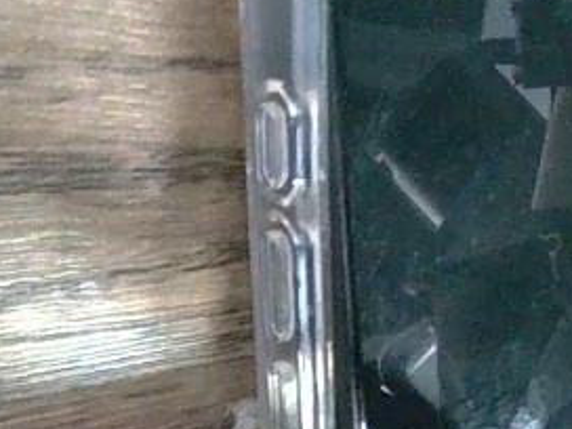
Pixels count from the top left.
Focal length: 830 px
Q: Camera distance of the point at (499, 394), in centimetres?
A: 10.1
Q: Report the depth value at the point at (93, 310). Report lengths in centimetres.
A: 8.0
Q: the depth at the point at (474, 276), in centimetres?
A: 9.4
